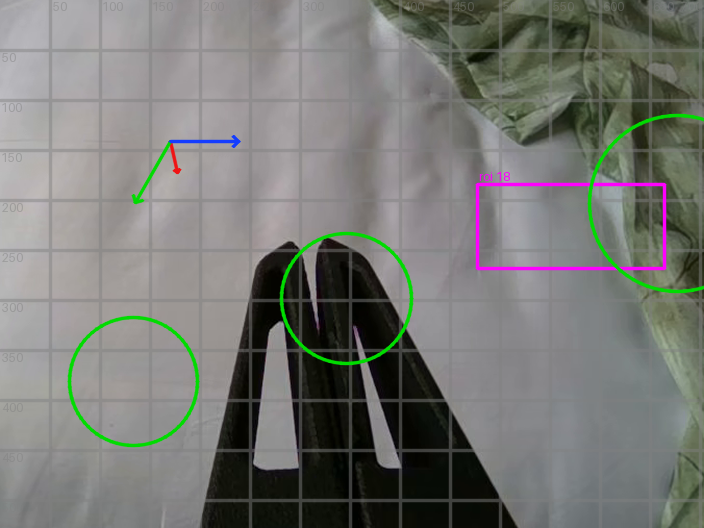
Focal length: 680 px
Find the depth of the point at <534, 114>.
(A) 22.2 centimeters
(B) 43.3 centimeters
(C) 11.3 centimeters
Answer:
(B)
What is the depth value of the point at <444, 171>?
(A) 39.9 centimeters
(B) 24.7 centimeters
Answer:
(A)
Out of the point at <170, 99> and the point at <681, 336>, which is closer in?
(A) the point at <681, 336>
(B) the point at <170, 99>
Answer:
(A)
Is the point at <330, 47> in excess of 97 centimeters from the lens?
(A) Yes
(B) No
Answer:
(B)
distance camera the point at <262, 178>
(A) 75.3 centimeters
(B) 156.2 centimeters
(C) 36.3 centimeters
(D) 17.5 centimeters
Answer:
(C)
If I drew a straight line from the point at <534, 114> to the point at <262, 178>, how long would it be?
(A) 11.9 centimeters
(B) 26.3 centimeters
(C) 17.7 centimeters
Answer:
(C)
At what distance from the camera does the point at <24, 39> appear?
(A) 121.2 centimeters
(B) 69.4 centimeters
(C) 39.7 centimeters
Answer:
(C)
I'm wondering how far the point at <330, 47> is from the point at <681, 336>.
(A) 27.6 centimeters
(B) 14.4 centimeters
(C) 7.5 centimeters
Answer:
(A)
